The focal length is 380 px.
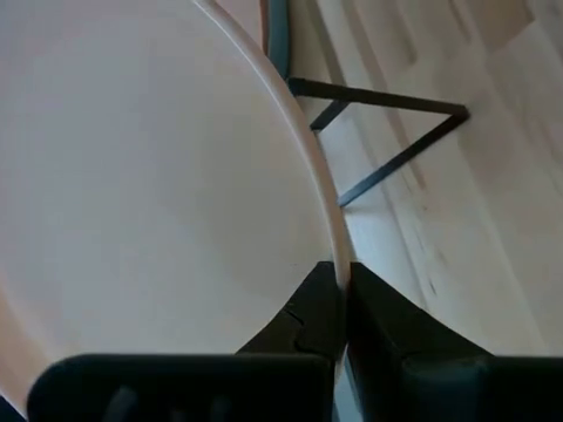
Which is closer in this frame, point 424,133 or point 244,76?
point 244,76

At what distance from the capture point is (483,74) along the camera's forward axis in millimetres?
293

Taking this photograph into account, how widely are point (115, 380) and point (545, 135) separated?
0.306 m

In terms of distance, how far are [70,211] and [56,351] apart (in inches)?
2.52

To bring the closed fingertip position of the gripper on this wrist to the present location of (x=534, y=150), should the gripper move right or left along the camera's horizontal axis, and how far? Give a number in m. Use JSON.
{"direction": "right", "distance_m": 0.165}

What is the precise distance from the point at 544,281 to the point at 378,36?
0.281 metres

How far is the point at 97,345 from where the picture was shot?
0.166 meters

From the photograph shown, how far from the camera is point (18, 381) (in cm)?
17.1

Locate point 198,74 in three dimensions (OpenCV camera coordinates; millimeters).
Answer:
(-24, -40, 113)

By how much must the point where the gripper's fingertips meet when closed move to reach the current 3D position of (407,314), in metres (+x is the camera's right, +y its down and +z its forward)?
(0.006, 0.000, -0.037)

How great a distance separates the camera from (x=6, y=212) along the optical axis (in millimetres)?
170

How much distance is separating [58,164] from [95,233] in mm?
31

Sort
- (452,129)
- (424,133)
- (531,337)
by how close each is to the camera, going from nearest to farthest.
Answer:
(531,337) < (452,129) < (424,133)

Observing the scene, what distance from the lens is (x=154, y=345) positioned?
0.515 feet

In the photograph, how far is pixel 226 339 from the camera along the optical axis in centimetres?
14.1

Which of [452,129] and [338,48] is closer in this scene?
[452,129]

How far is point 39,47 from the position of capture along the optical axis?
0.140m

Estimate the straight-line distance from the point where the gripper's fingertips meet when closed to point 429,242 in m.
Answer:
0.259

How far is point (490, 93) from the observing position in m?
0.288

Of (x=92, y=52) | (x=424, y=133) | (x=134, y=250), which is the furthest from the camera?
(x=424, y=133)

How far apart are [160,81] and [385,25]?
1.087 ft

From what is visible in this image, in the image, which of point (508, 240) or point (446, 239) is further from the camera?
point (446, 239)

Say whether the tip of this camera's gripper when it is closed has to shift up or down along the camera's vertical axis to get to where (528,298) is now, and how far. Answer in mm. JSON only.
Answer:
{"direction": "down", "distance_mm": 45}

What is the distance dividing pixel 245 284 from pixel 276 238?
0.076ft

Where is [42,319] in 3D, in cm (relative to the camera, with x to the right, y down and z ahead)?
(-10.4, 4.8, 17.3)

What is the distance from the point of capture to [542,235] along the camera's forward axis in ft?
0.845

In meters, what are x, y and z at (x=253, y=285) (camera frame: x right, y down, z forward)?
(-0.009, 0.025, 0.127)
